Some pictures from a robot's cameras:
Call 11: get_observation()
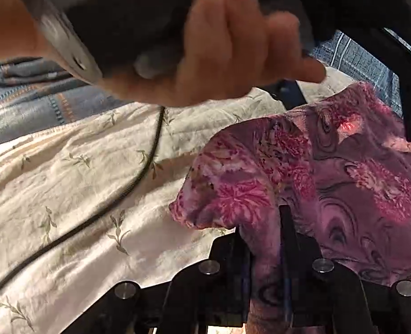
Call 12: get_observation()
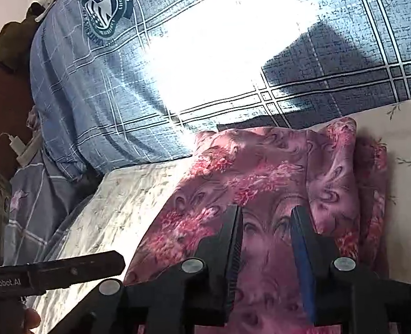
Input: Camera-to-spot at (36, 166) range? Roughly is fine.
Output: 71 cm.
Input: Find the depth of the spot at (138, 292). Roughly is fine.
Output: 8 cm.
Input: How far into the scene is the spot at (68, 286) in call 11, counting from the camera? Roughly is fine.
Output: 15 cm.
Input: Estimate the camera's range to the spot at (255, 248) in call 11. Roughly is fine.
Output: 9 cm.
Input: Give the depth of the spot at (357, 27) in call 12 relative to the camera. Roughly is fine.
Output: 21 cm.
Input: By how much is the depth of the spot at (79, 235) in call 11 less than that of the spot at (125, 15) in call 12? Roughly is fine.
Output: 21 cm.
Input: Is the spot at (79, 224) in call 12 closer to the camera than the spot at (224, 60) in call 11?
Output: No.
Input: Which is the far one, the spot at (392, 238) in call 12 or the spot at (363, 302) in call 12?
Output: The spot at (392, 238) in call 12.
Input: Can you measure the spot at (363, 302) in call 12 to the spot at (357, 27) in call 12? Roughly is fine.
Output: 25 cm.
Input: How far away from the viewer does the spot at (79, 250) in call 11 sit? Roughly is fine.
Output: 17 cm.
